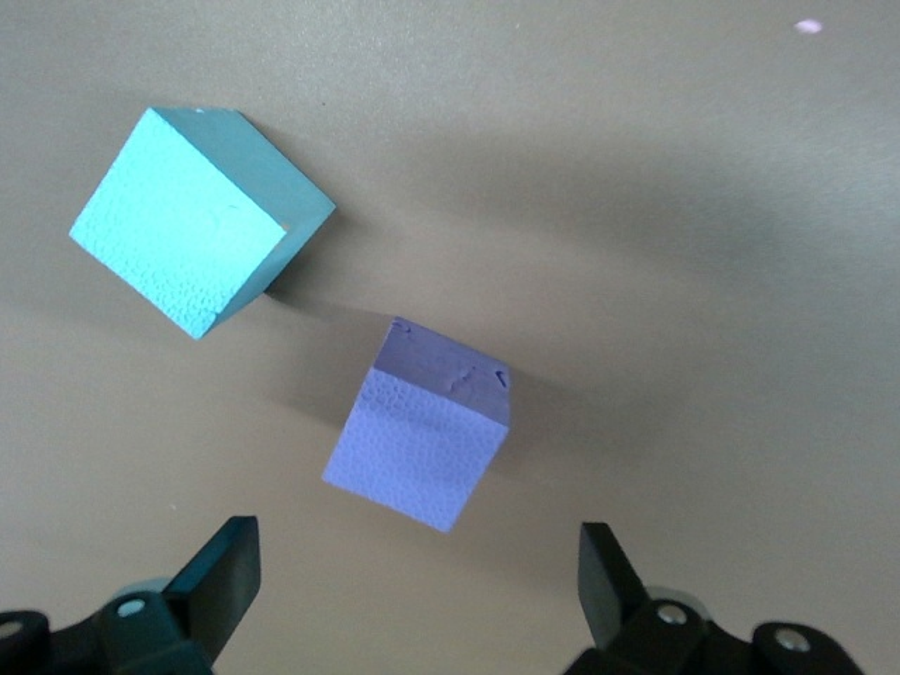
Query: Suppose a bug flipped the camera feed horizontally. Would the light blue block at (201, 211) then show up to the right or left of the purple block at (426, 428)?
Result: Right.
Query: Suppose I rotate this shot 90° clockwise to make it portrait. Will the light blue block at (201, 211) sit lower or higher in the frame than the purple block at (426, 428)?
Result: Higher.
